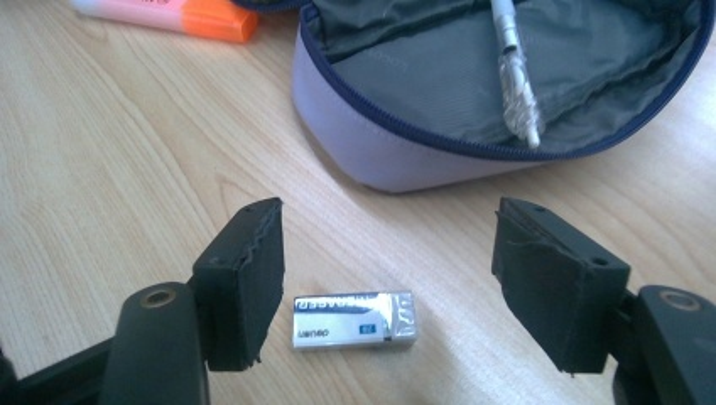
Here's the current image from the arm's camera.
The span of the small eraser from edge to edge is 18 millimetres.
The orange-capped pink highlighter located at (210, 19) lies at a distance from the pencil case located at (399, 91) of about 126 millimetres.
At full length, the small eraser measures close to 42 millimetres.
